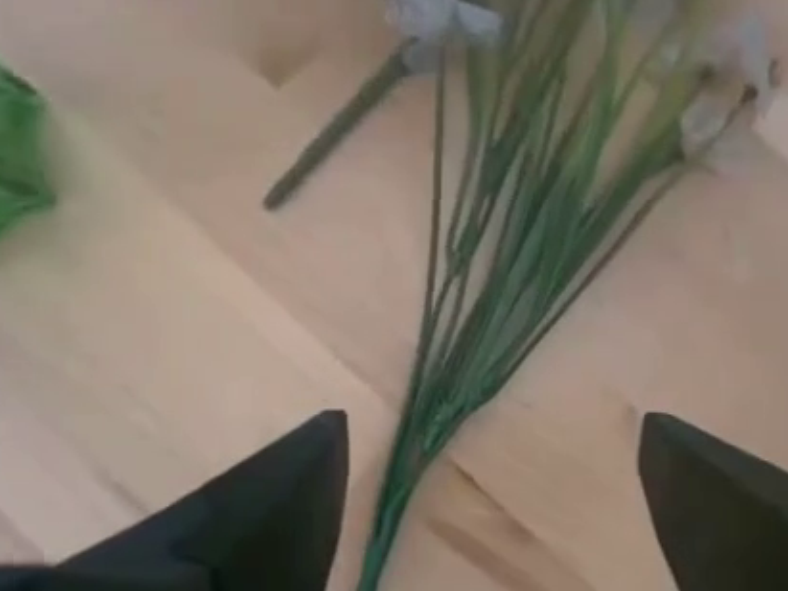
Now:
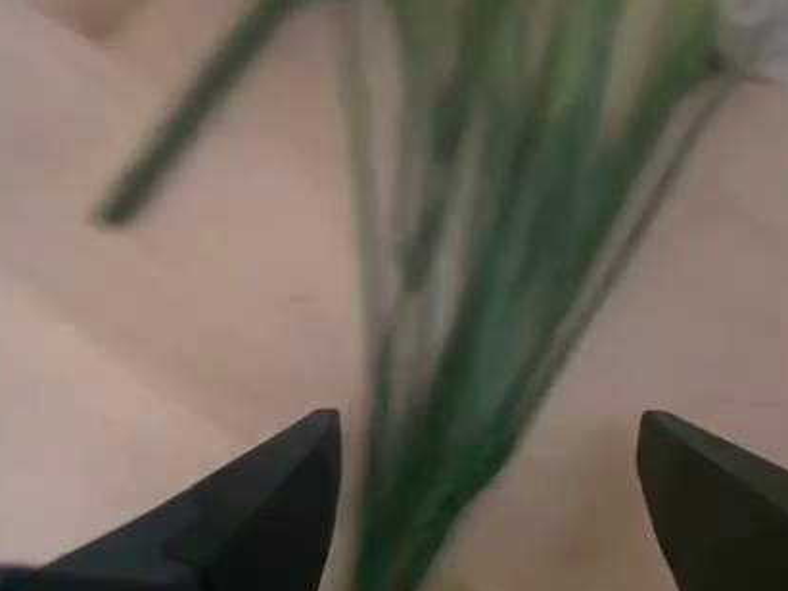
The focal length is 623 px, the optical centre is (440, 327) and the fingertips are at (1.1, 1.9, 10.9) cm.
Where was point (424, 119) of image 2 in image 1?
[476, 170]
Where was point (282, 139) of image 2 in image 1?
[387, 169]
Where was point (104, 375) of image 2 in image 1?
[261, 307]
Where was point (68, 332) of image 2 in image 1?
[240, 276]
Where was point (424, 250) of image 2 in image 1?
[466, 253]
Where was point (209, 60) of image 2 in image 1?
[346, 109]
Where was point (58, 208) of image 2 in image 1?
[239, 192]
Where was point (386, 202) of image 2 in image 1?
[446, 221]
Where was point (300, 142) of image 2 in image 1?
[398, 174]
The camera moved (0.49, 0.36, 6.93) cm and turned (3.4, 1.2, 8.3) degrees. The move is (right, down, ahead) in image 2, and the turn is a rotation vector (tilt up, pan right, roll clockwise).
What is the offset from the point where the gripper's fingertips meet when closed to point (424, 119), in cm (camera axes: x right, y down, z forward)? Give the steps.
In image 1: (476, 170)
Lens distortion: small
Without the rotation = (476, 170) rotated by (-3.4, -1.2, -8.3) degrees = (443, 206)
Shift in y = 206 − 119 = 87 px
Pixels from centre = 206 − 327 = -121 px
Depth = (focal length × move down − pixels from centre × move ahead) / shift = (623 × 0.36 − (-121) × 6.93) / 87 = (224.28 − (-838.53)) / 87 = 1062.81 / 87 = 12.2 cm
Right of the camera = (x − centre x) × depth / focal length = (424 − 440) × 12.2 / 623 = -0.3 cm
Down from the camera = (y − centre y) × depth / focal length = (119 − 327) × 12.2 / 623 = -4.1 cm
Offset = (right, down, depth) − fingertips = (-0.3, -4.1, 12.2) − (1.1, 1.9, 10.9) = (-1.4, -6.0, 1.3) cm
Between the fingers? no
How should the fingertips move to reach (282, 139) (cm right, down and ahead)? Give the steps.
In image 1: (387, 169)
Lens distortion: small
Without the rotation = (387, 169) rotated by (-3.4, -1.2, -8.3) degrees = (355, 217)
Shift in y = 217 − 139 = 78 px
Pixels from centre = 217 − 327 = -110 px
Depth = (focal length × move down − pixels from centre × move ahead) / shift = (623 × 0.36 − (-110) × 6.93) / 78 = (224.28 − (-762.3)) / 78 = 986.58 / 78 = 12.6 cm
Right of the camera = (x − centre x) × depth / focal length = (282 − 440) × 12.6 / 623 = -3.2 cm
Down from the camera = (y − centre y) × depth / focal length = (139 − 327) × 12.6 / 623 = -3.8 cm
Offset = (right, down, depth) − fingertips = (-3.2, -3.8, 12.6) − (1.1, 1.9, 10.9) = (-4.3, -5.7, 1.7) cm
Between the fingers? no
